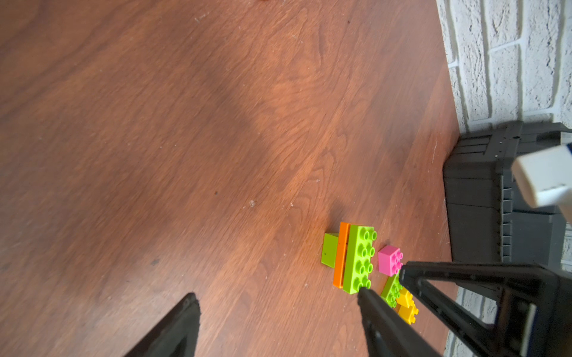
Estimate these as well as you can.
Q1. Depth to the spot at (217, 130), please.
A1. It's 6.0 in away.

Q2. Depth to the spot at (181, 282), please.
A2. It's 5.6 in away.

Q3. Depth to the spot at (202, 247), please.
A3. It's 5.9 in away.

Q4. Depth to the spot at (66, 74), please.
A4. It's 4.1 in away.

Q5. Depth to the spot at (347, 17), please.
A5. It's 9.2 in away.

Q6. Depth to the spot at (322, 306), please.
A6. It's 9.2 in away.

